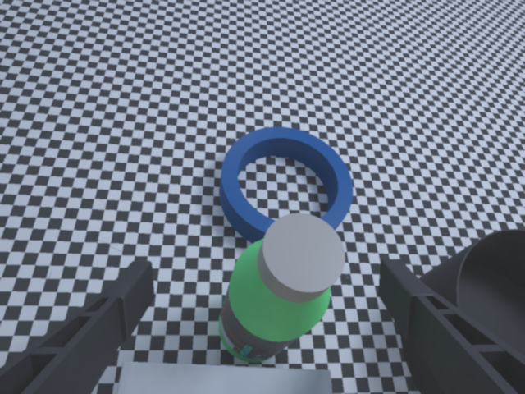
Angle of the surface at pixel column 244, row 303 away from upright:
21 deg
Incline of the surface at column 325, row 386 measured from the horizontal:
0 deg
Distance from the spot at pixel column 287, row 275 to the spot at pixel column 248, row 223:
12.1 cm
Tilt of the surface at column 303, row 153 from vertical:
0 deg
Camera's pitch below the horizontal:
57 deg
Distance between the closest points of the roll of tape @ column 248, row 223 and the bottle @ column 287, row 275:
3.0 cm
